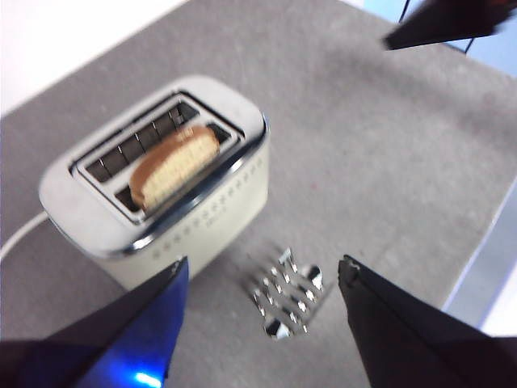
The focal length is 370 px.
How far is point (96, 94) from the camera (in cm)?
71.2
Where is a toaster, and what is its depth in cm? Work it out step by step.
Location: (187, 220)
Edges: (86, 254), (250, 101)
Size in the image = √((250 − 86)² + (254 − 101)²) = 224 px
Real size ≈ 25.3 cm
Distance = focal length × real size / size in the image = 370 × 25.3 / 224 = 41.8 cm
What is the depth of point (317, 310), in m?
0.502
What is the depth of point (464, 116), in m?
0.680
